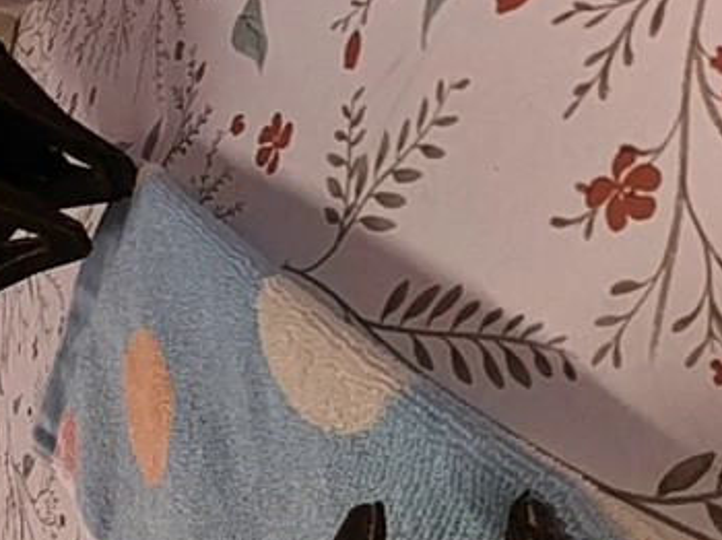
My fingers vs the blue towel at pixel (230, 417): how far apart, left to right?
left 4.9 cm
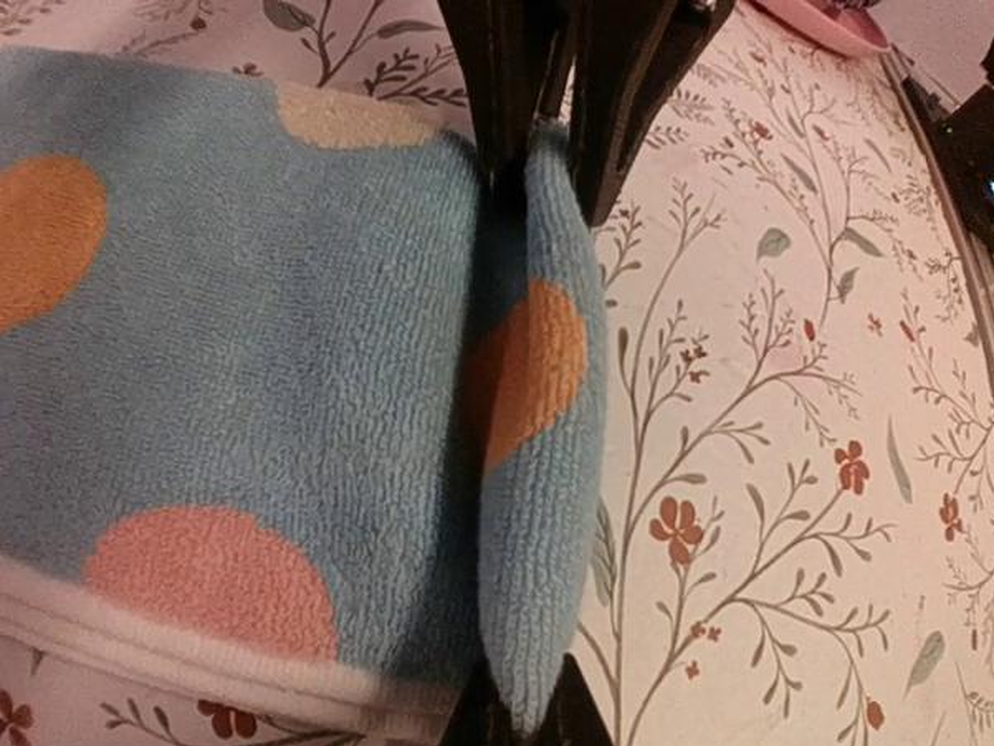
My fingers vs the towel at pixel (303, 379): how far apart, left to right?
left 4.0 cm
